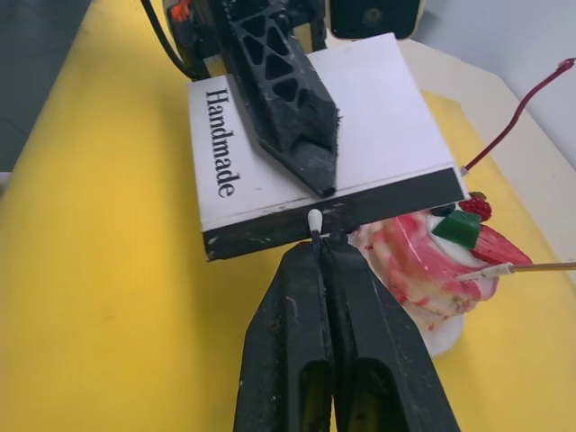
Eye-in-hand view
Along the optical axis, the point at column 136, row 342 lies beyond the match at column 316, row 221 by 6.1 cm.
Measured from the camera, the point at column 429, row 175 is 11.2 cm away.
The z-distance from the camera to the matchbox at column 378, row 126 is 11.9 cm.
In camera coordinates, the point at column 22, row 396 has a depth of 13.9 cm.
